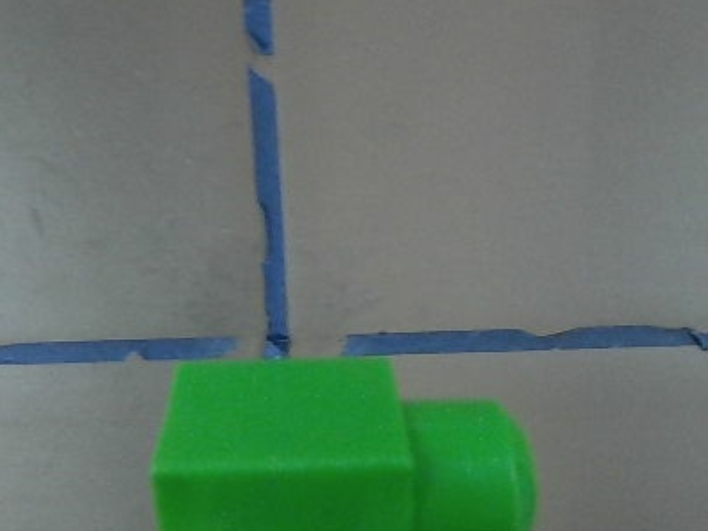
- Tell me which of pixel column 651, row 97 and pixel column 596, row 453 is more distant from the lens.
- pixel column 596, row 453
- How far is pixel column 170, row 149 from where the picture was taken in inches?
- 12.5 inches
- Guess how far pixel column 440, row 526 is from the lens. (Unit: inches)
- 5.2 inches
- In this photo, does pixel column 278, row 392 lie less than 2 inches from the point the shot was taken from? (Y/N)
- N
- How far are pixel column 278, row 392 and pixel column 623, row 49 from each other in inches?
- 9.3 inches
- Give me the depth of pixel column 54, row 251. (Unit: inches)
- 12.9 inches
- i need the depth for pixel column 623, row 49
(Unit: inches)
- 12.6 inches
